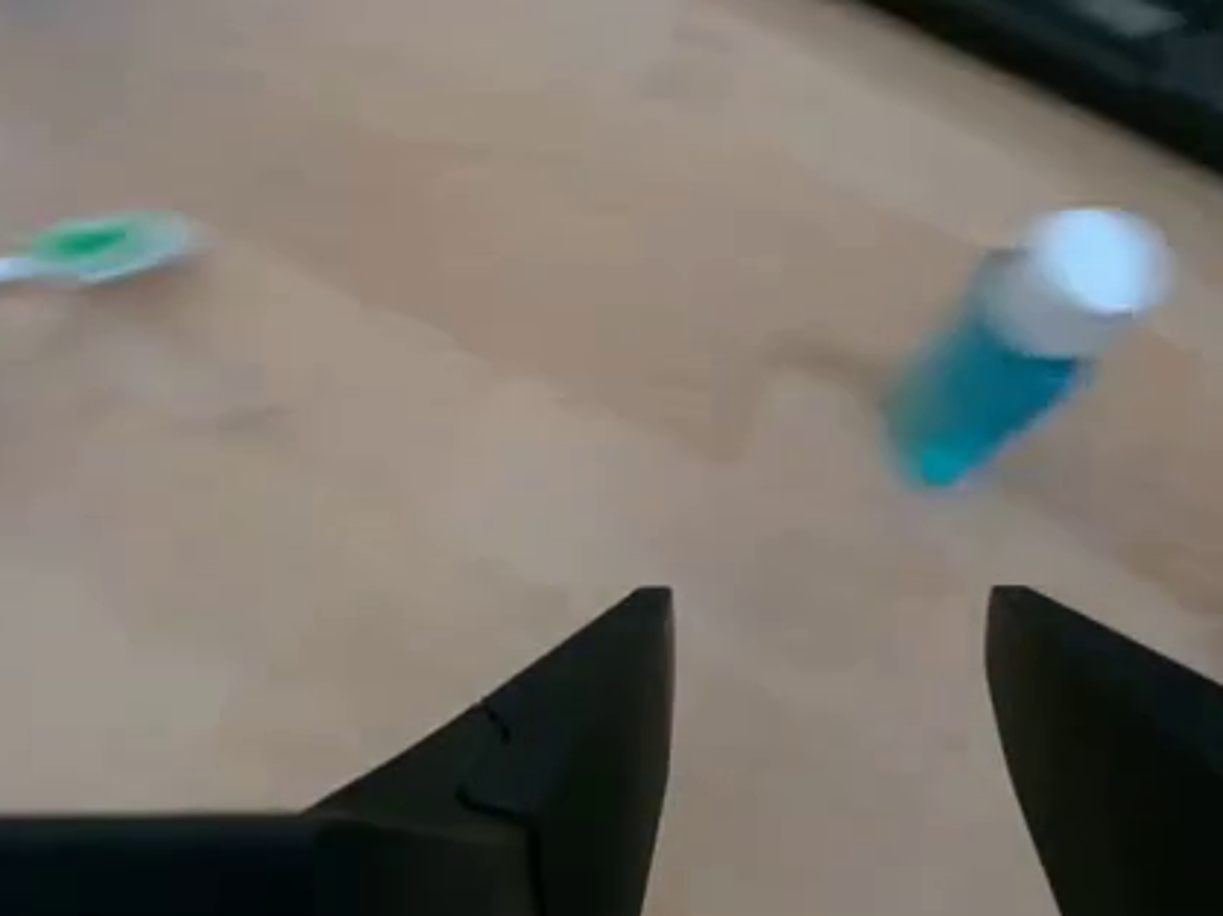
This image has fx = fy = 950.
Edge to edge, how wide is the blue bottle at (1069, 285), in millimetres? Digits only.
30

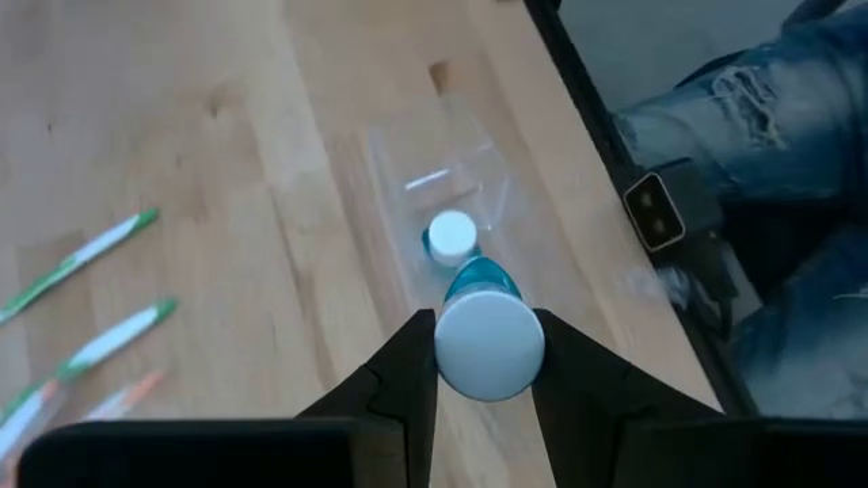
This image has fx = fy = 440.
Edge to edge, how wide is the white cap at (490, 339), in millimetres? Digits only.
22

